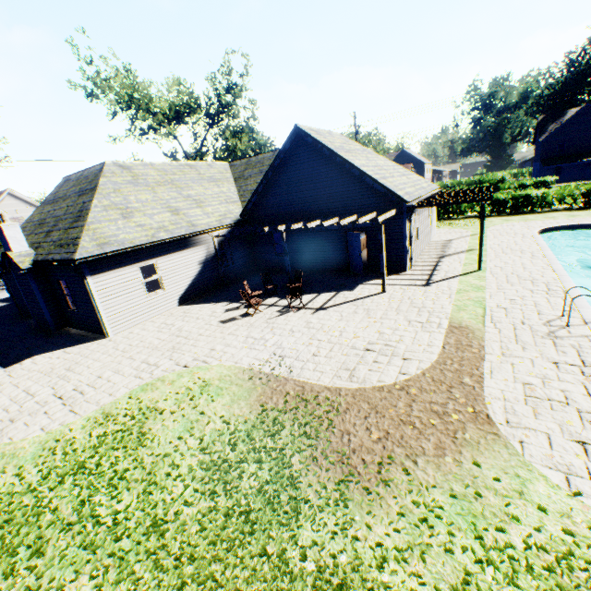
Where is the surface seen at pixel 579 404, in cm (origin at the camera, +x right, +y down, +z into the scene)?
(539, 208, 561)

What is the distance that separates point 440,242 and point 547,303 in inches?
450

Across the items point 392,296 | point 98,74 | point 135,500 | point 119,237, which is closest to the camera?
point 135,500

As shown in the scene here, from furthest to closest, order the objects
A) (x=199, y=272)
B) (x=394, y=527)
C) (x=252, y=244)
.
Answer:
(x=252, y=244), (x=199, y=272), (x=394, y=527)

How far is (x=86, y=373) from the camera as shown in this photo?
978 cm

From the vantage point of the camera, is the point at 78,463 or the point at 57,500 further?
the point at 78,463

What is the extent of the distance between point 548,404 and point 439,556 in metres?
3.89

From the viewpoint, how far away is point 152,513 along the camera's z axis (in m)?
4.82

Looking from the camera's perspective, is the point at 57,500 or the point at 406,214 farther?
the point at 406,214

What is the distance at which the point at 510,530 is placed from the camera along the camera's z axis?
3875mm

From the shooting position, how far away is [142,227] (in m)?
14.1

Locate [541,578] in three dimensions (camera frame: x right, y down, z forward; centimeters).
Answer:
(278, 320, 334)

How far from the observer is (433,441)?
17.5ft

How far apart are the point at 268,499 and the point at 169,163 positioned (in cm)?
2105

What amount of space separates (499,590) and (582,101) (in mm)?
81293

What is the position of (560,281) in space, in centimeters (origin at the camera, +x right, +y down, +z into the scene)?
(993, -54, 1105)

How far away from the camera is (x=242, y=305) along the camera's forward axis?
14.0 metres

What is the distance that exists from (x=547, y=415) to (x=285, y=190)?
15171 millimetres

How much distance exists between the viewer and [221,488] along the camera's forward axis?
5066 mm

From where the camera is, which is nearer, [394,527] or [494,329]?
[394,527]

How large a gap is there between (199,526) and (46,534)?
2.62m

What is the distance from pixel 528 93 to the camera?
7862cm

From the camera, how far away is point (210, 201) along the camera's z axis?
18.7 metres
